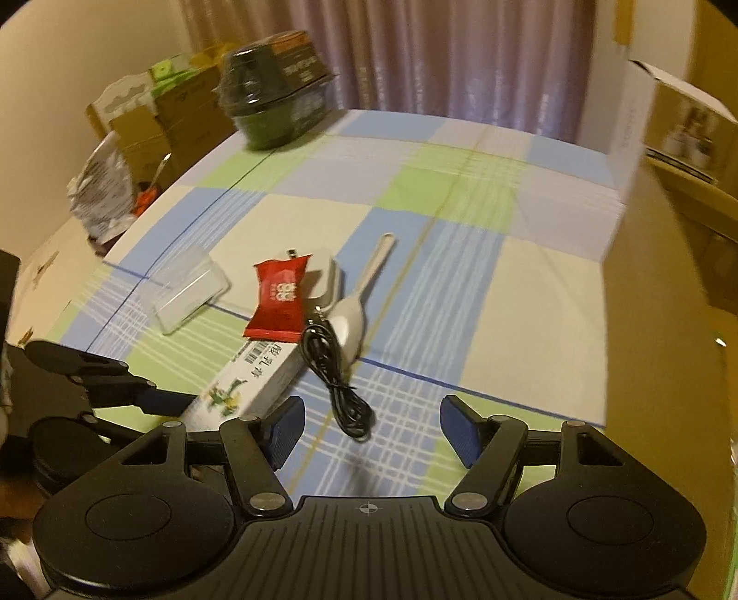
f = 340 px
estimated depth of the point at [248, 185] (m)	0.428
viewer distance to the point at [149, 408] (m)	0.194
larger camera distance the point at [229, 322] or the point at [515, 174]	point at [515, 174]
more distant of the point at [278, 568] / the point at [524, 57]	point at [524, 57]
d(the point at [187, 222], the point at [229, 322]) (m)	0.202
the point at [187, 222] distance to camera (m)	0.398
